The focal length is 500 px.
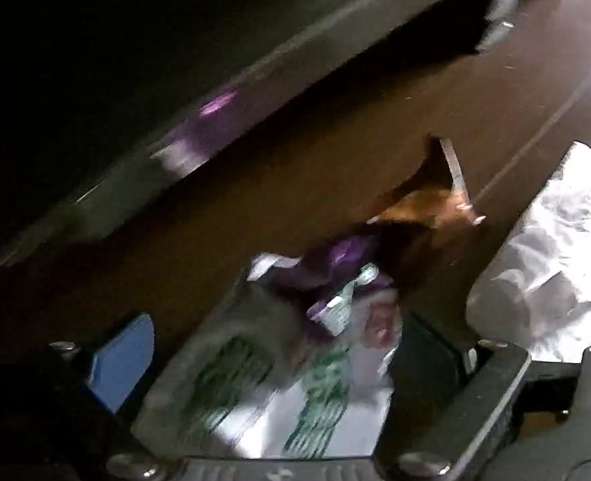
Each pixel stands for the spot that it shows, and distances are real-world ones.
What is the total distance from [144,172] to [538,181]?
0.194 meters

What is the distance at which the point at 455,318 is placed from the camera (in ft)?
0.707

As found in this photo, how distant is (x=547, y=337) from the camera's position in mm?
201

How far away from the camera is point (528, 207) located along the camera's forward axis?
0.727 ft

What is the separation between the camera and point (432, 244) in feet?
0.622

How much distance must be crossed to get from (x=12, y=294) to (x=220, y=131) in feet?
0.464

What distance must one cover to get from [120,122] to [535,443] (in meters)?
0.124

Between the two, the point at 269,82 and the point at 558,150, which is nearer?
the point at 269,82

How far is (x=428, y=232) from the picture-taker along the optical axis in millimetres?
187

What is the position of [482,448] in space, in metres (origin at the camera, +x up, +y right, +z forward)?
(-0.032, 0.028, 0.068)

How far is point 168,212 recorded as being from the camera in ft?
0.744

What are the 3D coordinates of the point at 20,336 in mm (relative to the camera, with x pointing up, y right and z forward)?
(-48, -129, 207)

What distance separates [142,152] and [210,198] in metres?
0.097

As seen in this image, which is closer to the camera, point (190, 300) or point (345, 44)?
point (345, 44)

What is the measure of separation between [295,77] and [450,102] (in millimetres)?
124

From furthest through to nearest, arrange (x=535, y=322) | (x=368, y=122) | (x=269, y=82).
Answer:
(x=368, y=122), (x=535, y=322), (x=269, y=82)

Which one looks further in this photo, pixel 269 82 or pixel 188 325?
pixel 188 325

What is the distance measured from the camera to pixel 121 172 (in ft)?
0.432

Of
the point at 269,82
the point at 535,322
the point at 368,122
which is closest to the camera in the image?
the point at 269,82

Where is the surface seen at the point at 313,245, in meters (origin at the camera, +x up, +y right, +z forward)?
(-0.002, 0.008, 0.224)

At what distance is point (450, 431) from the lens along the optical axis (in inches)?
2.80

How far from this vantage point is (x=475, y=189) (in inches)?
9.16
